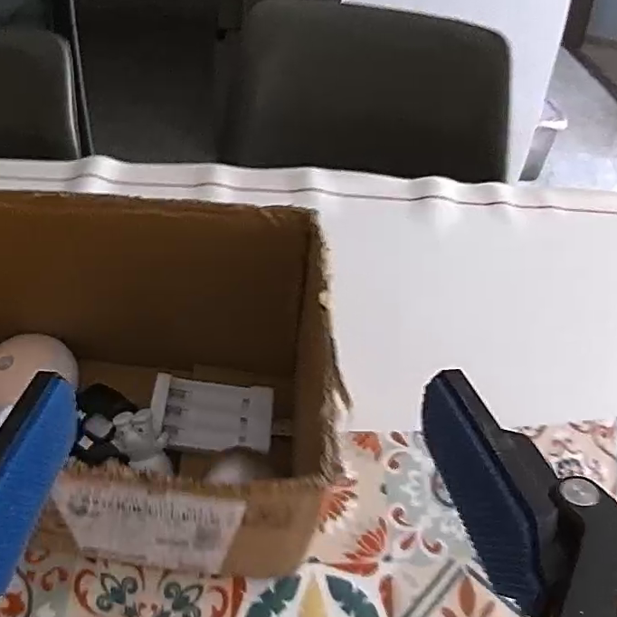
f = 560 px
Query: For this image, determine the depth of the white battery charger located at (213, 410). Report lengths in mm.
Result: It's about 331 mm away.
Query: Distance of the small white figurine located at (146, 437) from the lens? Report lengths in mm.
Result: Looks like 309 mm.
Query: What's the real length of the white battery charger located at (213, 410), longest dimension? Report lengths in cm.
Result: I'd put the white battery charger located at (213, 410) at 7.6 cm.
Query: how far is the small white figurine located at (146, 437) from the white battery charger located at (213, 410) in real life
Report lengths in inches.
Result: Best guess: 1.8 in.
